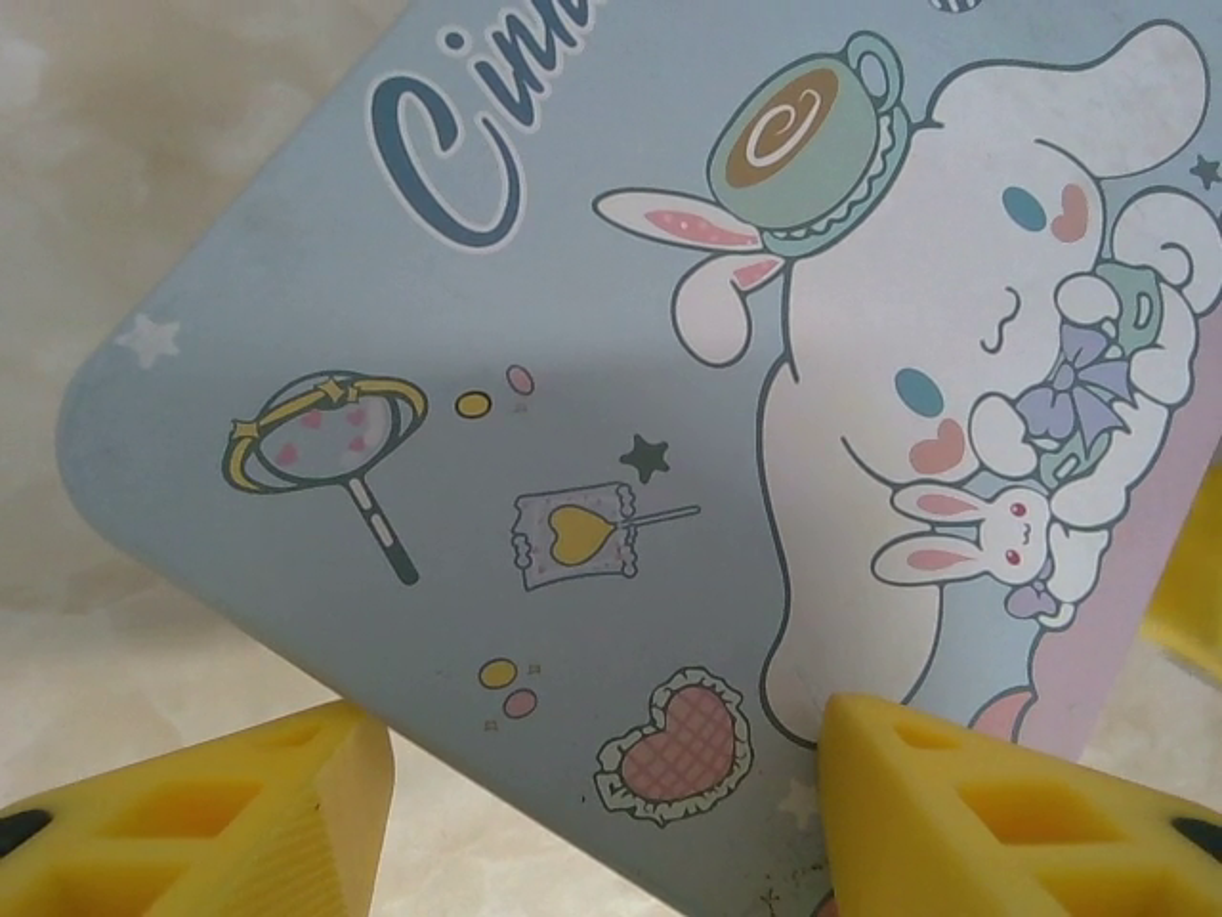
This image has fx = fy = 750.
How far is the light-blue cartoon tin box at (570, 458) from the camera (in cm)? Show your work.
Actual size ≈ 15.5 cm
Edges: (58, 458), (1207, 458)
Size in the image = 1207 − 58 = 1149 px
Distance = focal length × actual size / size in the image = 750 × 15.5 / 1149 = 10.1 cm
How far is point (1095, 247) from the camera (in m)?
0.109
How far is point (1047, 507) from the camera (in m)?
0.100
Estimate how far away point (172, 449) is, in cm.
9.2
